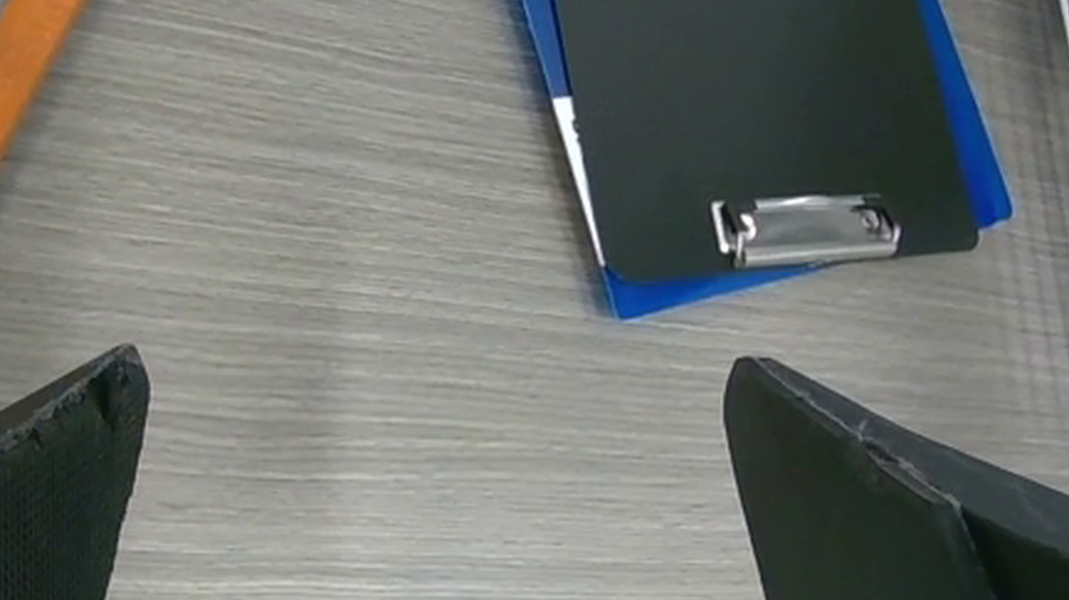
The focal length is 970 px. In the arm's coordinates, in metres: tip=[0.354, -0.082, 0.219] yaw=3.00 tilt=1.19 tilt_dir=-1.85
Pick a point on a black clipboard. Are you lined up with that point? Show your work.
Black clipboard: at (746, 43)
Where the gripper would land if lowered vertically: (259, 472)
Gap right in the image ~ 0.206 m
Gap up in the image ~ 0.193 m
Image right, in the arm's axes = (cos(yaw), sin(yaw)) = (cos(3.00), sin(3.00)) = (-0.990, 0.141)
Image up, in the arm's axes = (-sin(yaw), cos(yaw)) = (-0.141, -0.990)
Move = gap right * image right + gap up * image up = 0.206 * (-0.990, 0.141) + 0.193 * (-0.141, -0.990) = (-0.231, -0.162) m
New position = tip + move = (0.354, -0.082) + (-0.231, -0.162) = (0.123, -0.244) m
Length of the move = sqrt((-0.231)**2 + (-0.162)**2) = 0.282 m
Lined up (within 0.02 m)? 0.282 >= 0.02, so no
